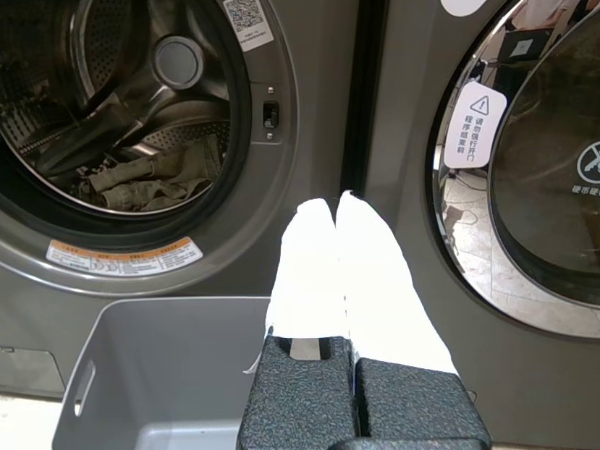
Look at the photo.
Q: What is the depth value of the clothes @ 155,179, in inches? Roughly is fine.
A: 34 inches.
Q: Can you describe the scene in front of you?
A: Two dark grey front-loading laundry machines stand side by side, and the drum of the left one is open with some clothes inside. A grey plastic basket sits in front of the left machine. My gripper, with its white-covered fingers, reaches up from the bottom of the view.
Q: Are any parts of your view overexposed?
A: Yes, the white covers on the gripper fingers are so bright that they show almost no detail.
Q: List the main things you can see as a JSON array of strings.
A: ["open front-loading machine", "closed front-loading machine", "clothes", "grey plastic basket", "warning stickers", "QR code label", "white-covered gripper fingers"]
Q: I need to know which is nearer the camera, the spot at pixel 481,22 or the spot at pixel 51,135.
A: The spot at pixel 481,22.
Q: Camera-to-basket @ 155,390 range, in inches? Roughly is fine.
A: 31 inches.
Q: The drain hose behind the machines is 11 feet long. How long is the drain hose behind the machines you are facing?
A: 11 feet
